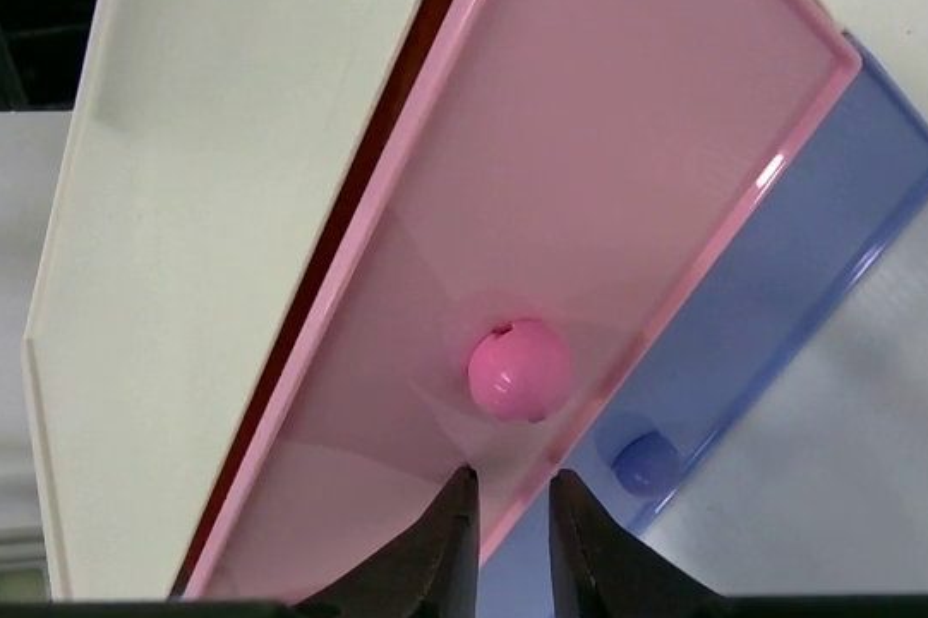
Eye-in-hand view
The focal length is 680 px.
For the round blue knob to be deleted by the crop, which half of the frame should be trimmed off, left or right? right
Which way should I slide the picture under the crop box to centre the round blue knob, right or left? left
